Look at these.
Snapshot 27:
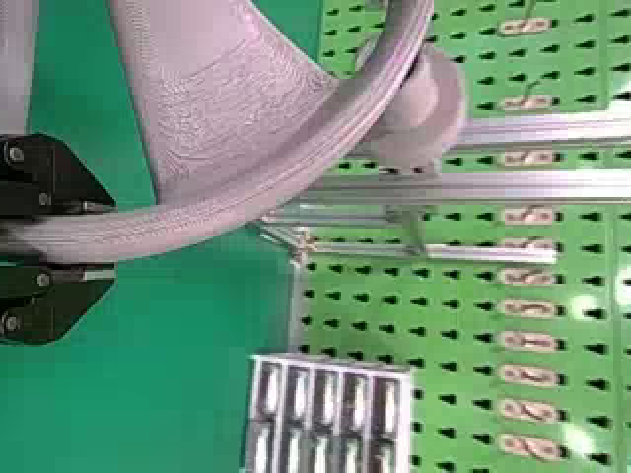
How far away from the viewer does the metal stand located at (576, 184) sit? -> About 31.3 cm.
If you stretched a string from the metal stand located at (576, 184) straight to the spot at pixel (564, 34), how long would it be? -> About 59.0 cm.
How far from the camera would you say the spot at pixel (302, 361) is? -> About 60.4 cm.
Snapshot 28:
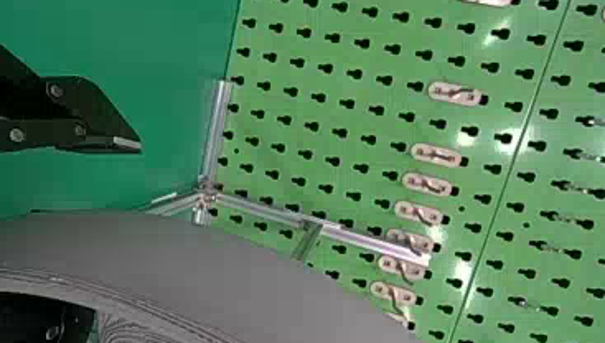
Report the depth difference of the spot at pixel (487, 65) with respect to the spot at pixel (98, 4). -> About 23.9 cm.
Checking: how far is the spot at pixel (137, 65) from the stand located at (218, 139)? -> About 24.3 cm.
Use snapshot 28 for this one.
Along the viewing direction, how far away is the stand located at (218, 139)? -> About 64.3 cm.
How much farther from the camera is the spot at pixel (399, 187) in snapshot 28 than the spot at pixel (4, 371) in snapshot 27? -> 33.3 cm.
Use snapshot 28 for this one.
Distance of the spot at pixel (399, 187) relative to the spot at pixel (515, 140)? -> About 18.6 cm.
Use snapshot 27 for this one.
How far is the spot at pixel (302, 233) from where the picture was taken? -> About 78.8 cm.
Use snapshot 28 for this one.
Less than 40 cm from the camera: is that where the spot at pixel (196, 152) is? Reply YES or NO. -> NO.
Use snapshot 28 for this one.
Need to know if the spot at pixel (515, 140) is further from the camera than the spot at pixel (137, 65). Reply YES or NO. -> YES.
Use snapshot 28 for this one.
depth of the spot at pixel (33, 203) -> About 32.1 cm.
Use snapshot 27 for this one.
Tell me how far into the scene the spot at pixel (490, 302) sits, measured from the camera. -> About 69.6 cm.
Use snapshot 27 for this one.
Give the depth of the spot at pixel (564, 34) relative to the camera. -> About 75.4 cm.
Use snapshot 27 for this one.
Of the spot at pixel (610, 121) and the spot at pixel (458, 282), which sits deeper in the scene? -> The spot at pixel (458, 282).
